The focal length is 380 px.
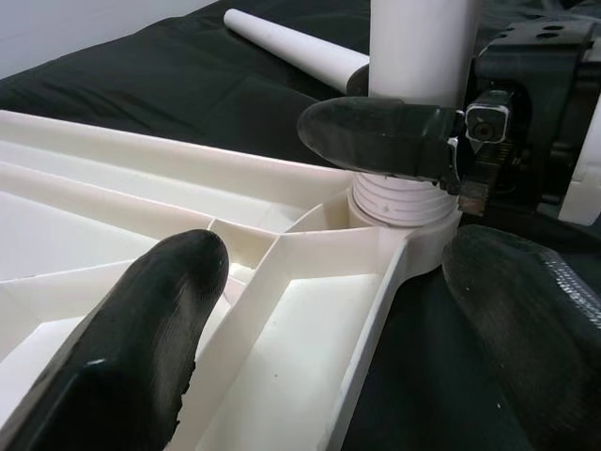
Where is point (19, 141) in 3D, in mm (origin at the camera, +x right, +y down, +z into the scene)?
(-238, -69, 318)

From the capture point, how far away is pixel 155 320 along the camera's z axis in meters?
0.064

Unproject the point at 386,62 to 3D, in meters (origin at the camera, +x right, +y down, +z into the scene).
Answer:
(0.033, -0.064, 0.152)

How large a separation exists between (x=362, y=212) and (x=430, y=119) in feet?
0.204

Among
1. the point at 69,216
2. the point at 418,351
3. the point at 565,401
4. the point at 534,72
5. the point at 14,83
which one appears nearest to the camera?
the point at 565,401

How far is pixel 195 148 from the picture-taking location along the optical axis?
0.790 ft

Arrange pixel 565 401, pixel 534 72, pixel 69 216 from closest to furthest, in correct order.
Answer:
pixel 565 401, pixel 534 72, pixel 69 216

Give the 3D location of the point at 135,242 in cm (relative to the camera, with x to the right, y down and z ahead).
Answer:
(-10.2, 1.1, 23.1)

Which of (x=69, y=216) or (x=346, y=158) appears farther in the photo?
(x=69, y=216)

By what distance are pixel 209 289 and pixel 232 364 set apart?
84 mm

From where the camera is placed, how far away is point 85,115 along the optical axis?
368 millimetres

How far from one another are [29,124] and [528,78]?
1.120ft

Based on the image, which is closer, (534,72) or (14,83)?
(534,72)

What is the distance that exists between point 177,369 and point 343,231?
0.386ft

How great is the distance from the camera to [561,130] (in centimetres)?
12.4

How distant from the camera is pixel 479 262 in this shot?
0.083 m

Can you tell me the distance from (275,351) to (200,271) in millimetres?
96

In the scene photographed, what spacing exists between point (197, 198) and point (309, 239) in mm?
101

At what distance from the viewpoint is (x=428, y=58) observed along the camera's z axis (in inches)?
5.57

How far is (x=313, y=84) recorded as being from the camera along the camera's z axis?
36.1 centimetres

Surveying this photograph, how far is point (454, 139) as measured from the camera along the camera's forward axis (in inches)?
5.17

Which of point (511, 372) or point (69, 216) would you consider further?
point (69, 216)

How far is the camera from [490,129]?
124 mm
